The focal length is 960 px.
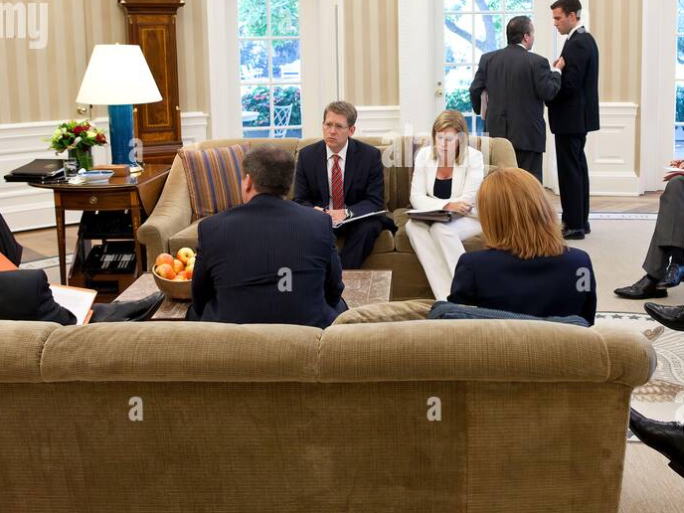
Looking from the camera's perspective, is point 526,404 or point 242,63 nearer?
point 526,404

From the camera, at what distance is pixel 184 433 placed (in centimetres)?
222

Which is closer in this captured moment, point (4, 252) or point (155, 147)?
point (4, 252)

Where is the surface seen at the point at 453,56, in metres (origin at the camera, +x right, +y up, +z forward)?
(1.01, 1.81, 8.49)

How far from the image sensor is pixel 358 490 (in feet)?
7.29

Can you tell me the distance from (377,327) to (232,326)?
13.0 inches

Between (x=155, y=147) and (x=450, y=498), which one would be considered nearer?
(x=450, y=498)

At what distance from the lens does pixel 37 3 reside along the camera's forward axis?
7.42m

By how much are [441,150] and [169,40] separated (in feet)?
10.5

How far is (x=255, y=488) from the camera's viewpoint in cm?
224

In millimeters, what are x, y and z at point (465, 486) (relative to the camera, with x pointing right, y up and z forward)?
(285, -526, 2205)

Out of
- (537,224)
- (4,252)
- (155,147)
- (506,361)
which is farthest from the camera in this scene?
(155,147)

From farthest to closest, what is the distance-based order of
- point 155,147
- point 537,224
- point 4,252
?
point 155,147
point 4,252
point 537,224

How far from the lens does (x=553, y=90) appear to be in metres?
6.64

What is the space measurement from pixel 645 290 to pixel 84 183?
3232mm

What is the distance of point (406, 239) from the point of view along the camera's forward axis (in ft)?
17.4

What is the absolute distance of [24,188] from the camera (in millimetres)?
7737

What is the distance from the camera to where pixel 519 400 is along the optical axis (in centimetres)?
212

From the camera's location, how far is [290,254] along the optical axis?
317cm

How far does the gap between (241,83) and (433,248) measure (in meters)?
3.87

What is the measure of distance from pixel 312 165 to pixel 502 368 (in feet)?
11.2

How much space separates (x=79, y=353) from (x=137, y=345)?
5.0 inches

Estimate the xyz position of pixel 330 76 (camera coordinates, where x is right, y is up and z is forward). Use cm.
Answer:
(-10, 158, 835)
